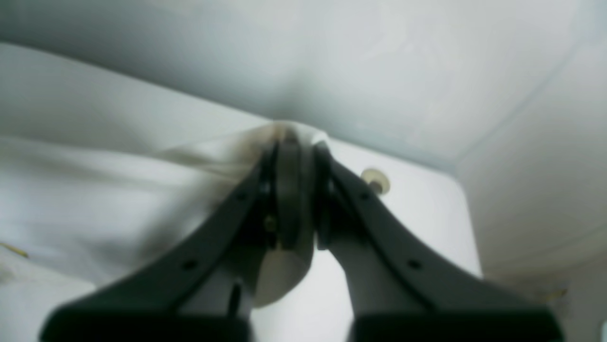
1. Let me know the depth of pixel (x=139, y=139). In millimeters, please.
407 mm.
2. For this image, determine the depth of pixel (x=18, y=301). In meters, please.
0.30 m.
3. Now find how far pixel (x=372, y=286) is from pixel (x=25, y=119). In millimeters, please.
536 mm.
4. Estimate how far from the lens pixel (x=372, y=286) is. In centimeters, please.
7 cm.
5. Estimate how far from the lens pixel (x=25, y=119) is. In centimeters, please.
37 cm.
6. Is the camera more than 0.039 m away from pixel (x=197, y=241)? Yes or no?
Yes.
